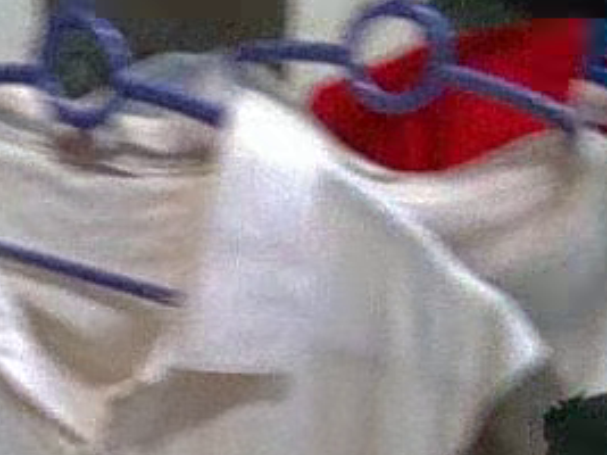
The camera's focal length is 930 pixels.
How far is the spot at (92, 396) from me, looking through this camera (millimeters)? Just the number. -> 391
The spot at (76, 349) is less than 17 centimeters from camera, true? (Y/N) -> N
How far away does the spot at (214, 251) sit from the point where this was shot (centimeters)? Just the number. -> 31.6
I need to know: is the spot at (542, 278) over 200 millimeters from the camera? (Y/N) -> Y
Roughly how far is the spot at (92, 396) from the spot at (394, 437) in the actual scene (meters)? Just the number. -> 0.141
